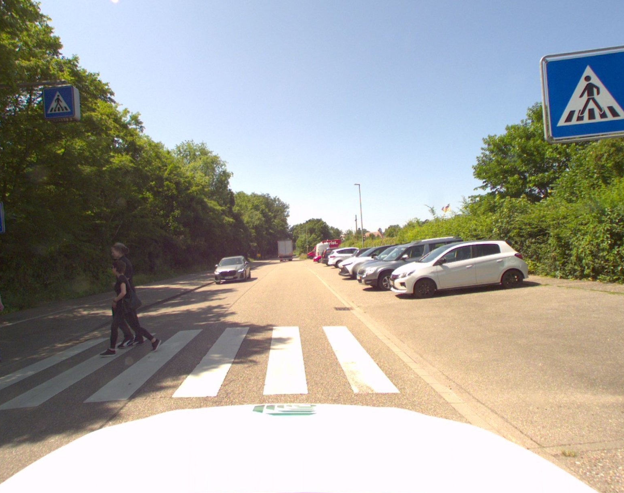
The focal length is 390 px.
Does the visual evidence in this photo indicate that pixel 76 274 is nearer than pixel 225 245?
Yes

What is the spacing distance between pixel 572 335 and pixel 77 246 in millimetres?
24694

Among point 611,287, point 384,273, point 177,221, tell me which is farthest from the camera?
point 177,221

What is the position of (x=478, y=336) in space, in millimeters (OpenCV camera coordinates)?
(2674, 1455, 6609)

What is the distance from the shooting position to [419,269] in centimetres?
1169

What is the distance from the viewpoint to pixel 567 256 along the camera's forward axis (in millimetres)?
12339

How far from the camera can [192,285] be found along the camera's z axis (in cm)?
2182

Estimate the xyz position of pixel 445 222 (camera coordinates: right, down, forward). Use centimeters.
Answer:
(758, -133, 2354)

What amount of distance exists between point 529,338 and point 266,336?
13.7 feet

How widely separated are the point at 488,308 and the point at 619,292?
2.98m

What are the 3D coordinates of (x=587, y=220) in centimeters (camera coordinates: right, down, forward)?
(757, -70, 1160)

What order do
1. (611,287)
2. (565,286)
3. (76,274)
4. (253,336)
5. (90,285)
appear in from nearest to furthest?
(253,336) → (611,287) → (565,286) → (76,274) → (90,285)

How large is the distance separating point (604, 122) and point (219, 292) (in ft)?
49.0

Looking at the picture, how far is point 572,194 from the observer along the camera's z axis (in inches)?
739

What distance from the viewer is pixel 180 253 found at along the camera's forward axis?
36.5m

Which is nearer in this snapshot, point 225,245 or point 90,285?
point 90,285

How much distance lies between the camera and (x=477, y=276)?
1162 centimetres

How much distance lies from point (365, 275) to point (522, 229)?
5877 millimetres

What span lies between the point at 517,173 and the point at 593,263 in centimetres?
1522

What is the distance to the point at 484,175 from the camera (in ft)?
86.8

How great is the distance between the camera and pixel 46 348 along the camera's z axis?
24.2 feet

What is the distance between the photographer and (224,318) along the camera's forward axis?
9.44 meters
